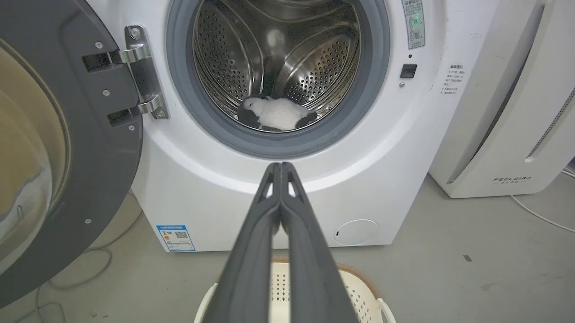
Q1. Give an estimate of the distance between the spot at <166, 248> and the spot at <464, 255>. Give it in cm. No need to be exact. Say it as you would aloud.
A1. eighty-two centimetres

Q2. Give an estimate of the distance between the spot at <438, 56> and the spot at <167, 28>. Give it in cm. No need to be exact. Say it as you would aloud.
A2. forty centimetres

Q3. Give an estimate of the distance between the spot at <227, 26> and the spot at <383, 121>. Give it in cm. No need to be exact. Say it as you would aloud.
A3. fifty-four centimetres

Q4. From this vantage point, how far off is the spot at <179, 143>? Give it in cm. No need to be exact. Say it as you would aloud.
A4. forty-one centimetres

